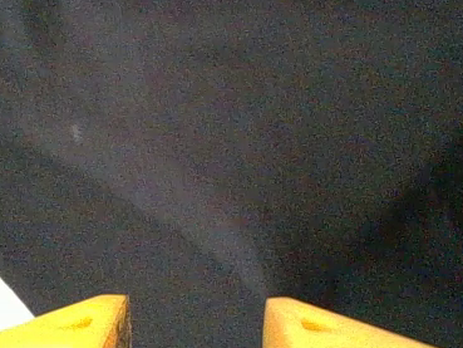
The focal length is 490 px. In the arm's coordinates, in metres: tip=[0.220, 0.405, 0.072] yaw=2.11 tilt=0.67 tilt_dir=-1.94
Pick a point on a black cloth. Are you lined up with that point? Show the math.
Black cloth: pixel (206, 93)
Spot straight below the gripper: (276, 268)
Gap right in the image ≈ -0.023 m
Gap up in the image ≈ 0.052 m
Image right, in the arm's axes = (cos(yaw), sin(yaw)) = (cos(2.11), sin(2.11)) = (-0.513, 0.858)
Image up, in the arm's axes = (-sin(yaw), cos(yaw)) = (-0.858, -0.513)
Move = gap right × image right + gap up × image up = -0.023 × (-0.513, 0.858) + 0.052 × (-0.858, -0.513) = (-0.033, -0.046) m
New position = tip + move = (0.220, 0.405) + (-0.033, -0.046) = (0.187, 0.359) m
Distance to move = √((-0.033)² + (-0.046)²) = 0.057 m
Lined up (within 0.02 m)? 0.057 ≥ 0.02, so no
